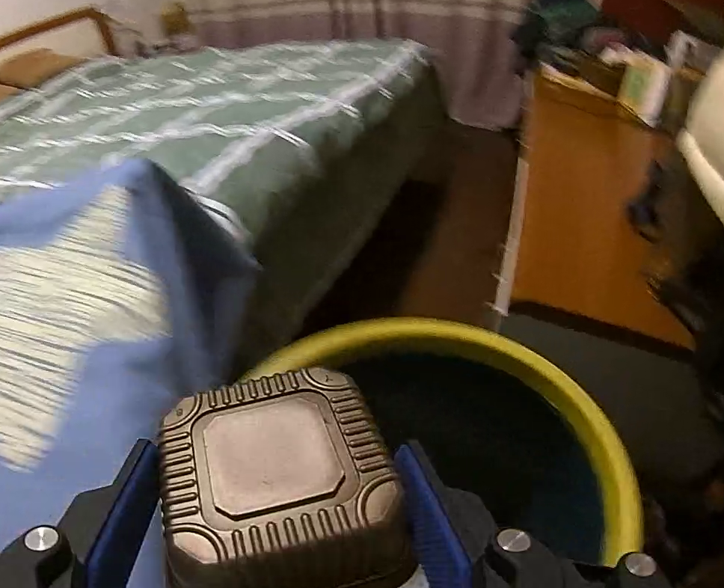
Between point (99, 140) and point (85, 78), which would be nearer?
point (99, 140)

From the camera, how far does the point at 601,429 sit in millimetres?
230

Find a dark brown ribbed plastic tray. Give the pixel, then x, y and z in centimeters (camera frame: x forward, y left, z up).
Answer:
(280,488), at (9.9, 1.8, -4.5)

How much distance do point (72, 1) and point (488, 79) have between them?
261.7 centimetres

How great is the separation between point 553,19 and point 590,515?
2.010 m

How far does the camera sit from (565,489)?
245 millimetres

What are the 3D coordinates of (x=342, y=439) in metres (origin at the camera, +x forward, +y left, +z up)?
(0.114, 0.004, -0.037)

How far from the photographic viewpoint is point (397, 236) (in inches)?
70.37

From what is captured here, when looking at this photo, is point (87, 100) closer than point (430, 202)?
Yes

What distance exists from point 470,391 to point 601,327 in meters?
0.287

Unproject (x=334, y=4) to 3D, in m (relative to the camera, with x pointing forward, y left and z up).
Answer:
(2.488, 0.084, 1.829)

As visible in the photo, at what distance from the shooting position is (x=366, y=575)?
95mm

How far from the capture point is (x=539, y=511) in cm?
26.5

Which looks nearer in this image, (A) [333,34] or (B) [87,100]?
(B) [87,100]

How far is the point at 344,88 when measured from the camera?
1212 mm

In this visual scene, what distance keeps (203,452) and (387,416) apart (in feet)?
0.719

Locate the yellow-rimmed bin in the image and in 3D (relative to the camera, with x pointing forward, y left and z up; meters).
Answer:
(530, 444), at (0.277, -0.114, -0.094)

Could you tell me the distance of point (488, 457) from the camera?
1.002ft

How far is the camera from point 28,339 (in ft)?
0.718
